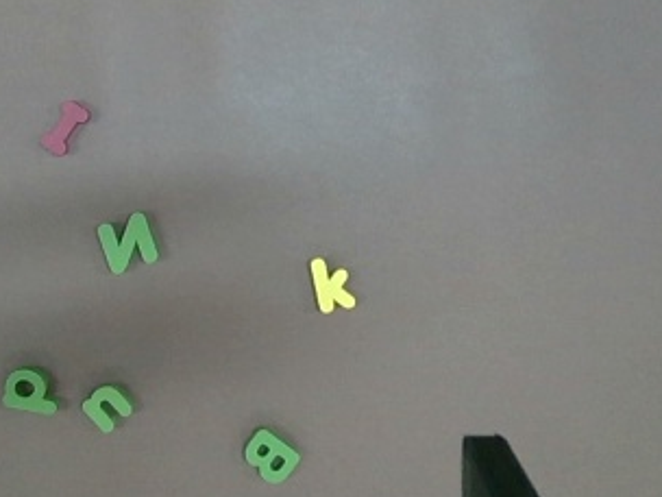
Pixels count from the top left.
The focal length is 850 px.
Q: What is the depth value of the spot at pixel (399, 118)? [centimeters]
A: 51.5 centimeters
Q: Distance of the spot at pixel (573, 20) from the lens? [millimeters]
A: 520 millimeters
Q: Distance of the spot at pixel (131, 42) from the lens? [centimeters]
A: 49.1 centimeters
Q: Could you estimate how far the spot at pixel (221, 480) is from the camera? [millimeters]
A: 530 millimeters
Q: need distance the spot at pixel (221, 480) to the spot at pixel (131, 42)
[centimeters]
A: 27.1 centimeters
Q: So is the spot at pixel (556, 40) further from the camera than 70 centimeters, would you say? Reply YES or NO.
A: NO
